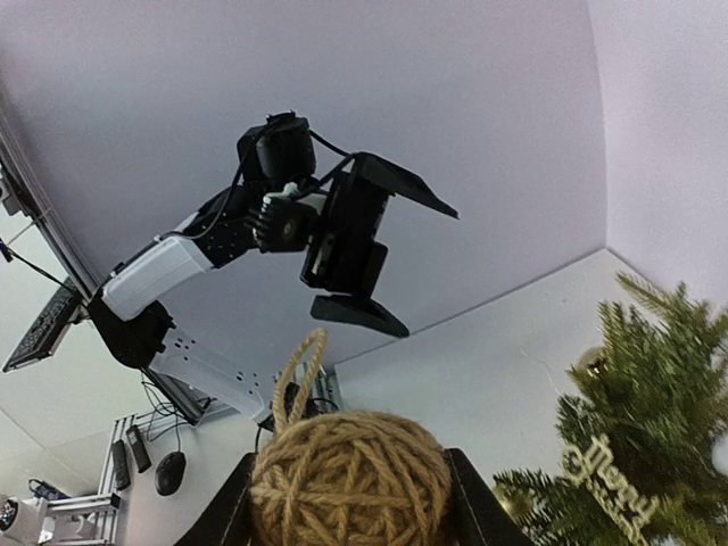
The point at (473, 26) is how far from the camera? Approx. 535 mm
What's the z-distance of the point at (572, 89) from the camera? Approx. 616 mm
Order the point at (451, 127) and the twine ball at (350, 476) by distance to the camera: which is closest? The twine ball at (350, 476)
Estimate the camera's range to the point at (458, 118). Approx. 613 mm
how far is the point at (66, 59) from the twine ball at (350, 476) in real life Approx. 681 mm
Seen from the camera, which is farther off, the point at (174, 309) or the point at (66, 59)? The point at (174, 309)
